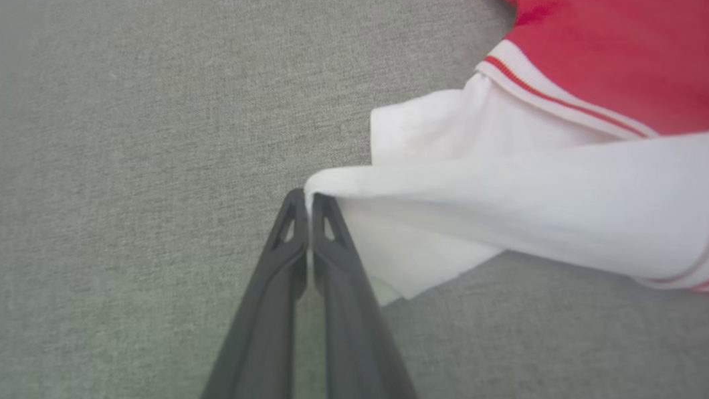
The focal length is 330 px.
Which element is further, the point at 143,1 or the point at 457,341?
the point at 143,1

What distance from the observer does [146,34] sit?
0.566ft

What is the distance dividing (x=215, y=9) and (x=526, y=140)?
176mm

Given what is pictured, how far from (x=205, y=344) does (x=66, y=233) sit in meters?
0.084

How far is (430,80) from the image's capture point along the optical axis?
0.143 meters

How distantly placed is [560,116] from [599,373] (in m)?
0.087

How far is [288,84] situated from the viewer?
0.148 metres

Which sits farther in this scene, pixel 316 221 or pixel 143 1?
pixel 143 1

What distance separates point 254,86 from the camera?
0.490 ft

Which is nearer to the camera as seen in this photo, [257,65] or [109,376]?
[109,376]

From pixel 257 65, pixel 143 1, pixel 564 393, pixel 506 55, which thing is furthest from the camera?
pixel 143 1

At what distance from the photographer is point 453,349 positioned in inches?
4.45

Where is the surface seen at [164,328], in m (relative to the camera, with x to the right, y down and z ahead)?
(-0.070, 0.048, 0.117)

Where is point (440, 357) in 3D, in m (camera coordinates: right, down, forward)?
(0.028, 0.051, 0.113)

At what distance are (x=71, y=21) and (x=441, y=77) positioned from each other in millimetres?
243

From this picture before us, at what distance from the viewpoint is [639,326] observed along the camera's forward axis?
11.3cm

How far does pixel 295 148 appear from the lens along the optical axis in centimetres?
13.6

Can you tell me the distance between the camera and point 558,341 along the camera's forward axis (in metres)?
0.113

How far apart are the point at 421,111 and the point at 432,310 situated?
0.075 metres

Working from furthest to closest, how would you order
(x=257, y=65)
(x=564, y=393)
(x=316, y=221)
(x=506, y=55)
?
(x=257, y=65)
(x=506, y=55)
(x=564, y=393)
(x=316, y=221)

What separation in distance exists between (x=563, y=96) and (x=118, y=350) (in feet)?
0.626

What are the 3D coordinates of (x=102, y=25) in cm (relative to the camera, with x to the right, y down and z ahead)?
(-16.0, -11.0, 18.2)

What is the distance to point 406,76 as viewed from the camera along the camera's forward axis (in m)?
0.144
